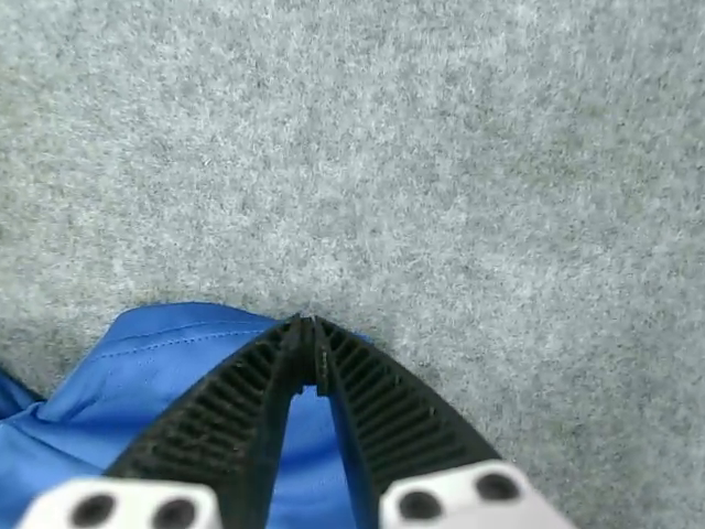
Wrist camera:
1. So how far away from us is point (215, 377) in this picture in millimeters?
roughly 104 mm
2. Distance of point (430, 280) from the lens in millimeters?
roughly 191 mm
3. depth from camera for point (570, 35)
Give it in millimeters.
roughly 168 mm
